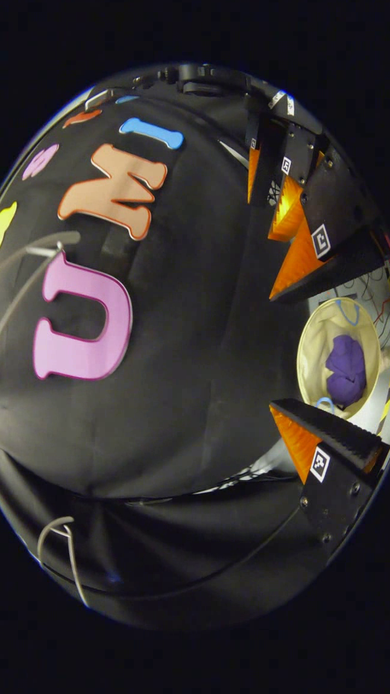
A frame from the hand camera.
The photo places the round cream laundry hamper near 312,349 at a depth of 39cm.
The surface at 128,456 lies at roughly 41cm from the camera.
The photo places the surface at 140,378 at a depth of 42cm.
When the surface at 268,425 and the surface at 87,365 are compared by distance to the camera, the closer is the surface at 87,365.
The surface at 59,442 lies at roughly 33cm from the camera.
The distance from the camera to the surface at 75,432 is 36cm.
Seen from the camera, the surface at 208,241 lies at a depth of 48cm.
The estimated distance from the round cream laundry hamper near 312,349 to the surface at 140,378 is 47cm.
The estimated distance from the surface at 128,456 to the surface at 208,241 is 63cm.
